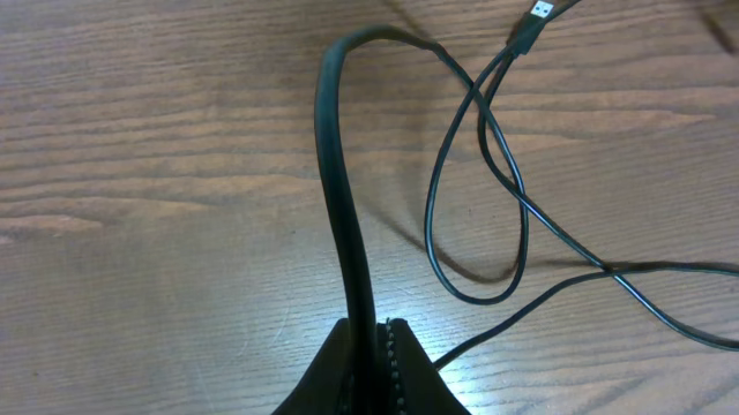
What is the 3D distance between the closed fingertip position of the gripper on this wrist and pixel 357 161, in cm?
18.4

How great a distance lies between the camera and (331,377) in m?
0.07

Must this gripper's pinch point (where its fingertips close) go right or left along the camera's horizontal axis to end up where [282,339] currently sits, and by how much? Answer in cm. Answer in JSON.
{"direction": "left", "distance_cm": 6.2}

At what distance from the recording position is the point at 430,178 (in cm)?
26.8

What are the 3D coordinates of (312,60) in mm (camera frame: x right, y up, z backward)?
(-42, 105, -265)

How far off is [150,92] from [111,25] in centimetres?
5.4

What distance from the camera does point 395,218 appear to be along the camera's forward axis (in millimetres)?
267

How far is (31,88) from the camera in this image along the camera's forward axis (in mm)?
257

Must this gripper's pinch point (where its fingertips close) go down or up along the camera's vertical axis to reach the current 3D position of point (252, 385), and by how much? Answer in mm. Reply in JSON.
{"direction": "down", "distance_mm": 92}

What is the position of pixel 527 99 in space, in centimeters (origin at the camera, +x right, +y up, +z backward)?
(11.2, 7.9, -27.1)

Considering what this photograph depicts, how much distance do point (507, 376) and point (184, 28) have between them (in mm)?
339

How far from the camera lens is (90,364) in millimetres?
258

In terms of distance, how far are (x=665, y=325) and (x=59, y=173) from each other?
0.45 metres

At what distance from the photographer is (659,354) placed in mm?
275

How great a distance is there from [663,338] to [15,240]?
0.47 meters

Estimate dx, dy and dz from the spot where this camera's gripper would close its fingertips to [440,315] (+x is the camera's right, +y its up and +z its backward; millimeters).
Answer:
(50, -43, -173)

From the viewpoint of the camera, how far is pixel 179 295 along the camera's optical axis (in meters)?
0.26

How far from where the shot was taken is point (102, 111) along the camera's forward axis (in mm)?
259

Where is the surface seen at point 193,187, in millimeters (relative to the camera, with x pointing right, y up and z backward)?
(-125, 15, -261)

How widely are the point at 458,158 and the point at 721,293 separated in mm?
222

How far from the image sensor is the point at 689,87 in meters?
0.28

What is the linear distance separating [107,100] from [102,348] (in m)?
0.17
